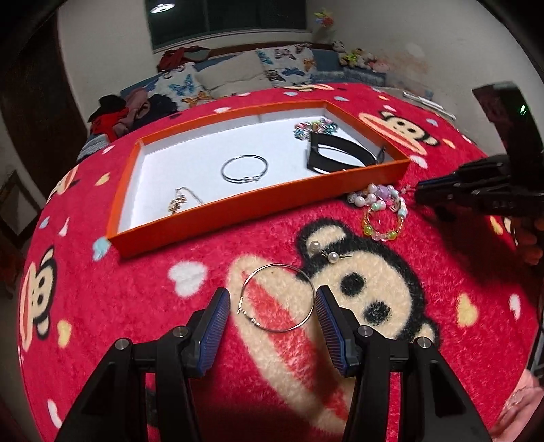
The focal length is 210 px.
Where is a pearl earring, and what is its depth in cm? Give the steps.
Pixel: (314, 247)
Edge pixels: (309, 245), (341, 259)
Span in the image = sqrt((341 - 309)^2 + (259 - 245)^2) = 35 px
Physical span ≈ 2.5 cm
Distance from the camera = focal length * physical span / span in the image = 210 * 2.5 / 35 = 15.0 cm
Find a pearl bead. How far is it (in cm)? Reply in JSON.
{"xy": [333, 257], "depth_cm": 14.4}
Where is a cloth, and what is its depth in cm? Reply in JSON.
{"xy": [284, 373], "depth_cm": 10.4}
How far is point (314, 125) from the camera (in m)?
0.259
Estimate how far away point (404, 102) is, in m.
0.401
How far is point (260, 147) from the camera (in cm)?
23.8
